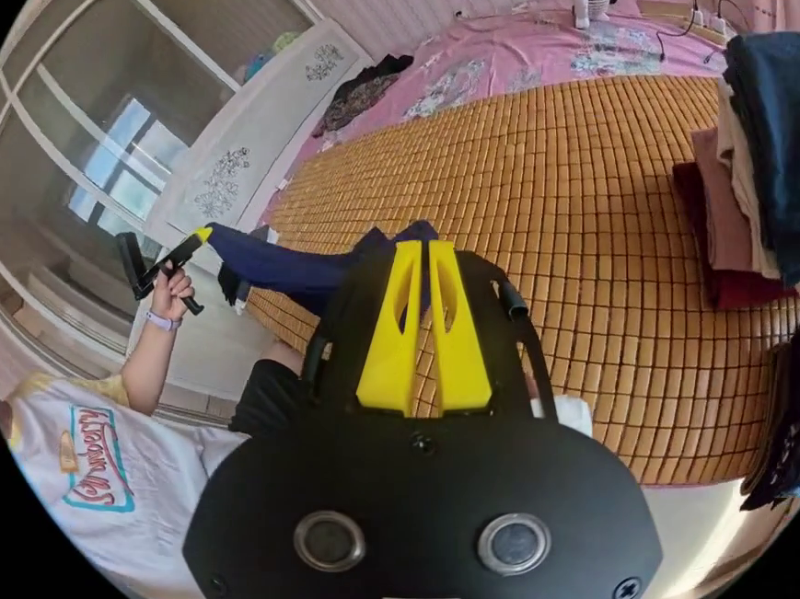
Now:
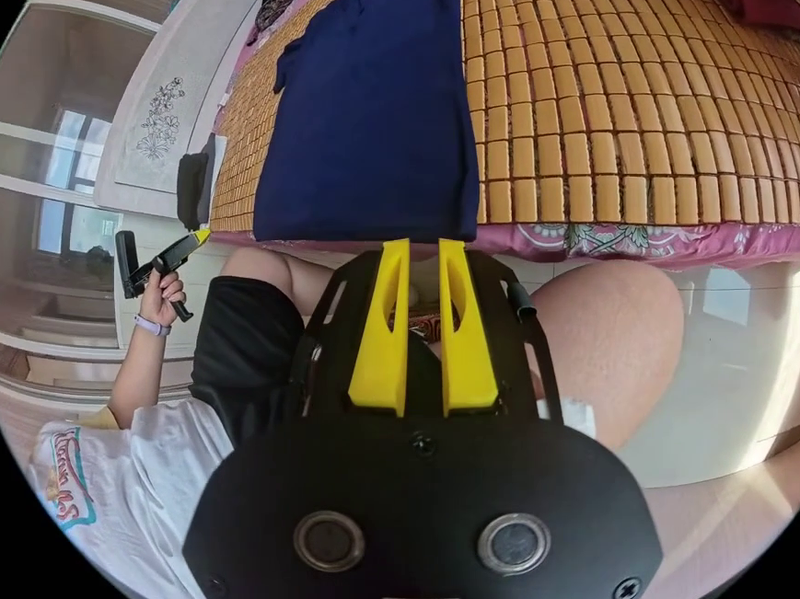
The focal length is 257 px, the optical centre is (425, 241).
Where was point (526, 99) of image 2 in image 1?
hidden
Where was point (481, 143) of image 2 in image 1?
hidden
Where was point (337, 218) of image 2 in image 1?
hidden
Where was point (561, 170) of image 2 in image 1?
hidden
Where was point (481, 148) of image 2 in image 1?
hidden
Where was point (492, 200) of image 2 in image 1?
hidden
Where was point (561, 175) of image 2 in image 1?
hidden
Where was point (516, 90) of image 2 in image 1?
hidden
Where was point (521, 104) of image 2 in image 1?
hidden
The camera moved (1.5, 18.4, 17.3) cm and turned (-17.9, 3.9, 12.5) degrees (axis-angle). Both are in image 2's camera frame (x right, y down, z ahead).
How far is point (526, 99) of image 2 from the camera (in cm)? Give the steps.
Match in image 1: hidden, so can't triangulate
Depth by eye ≈ 21.5 cm
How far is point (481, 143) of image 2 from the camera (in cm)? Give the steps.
Match in image 1: hidden, so can't triangulate
Depth by eye ≈ 23.8 cm
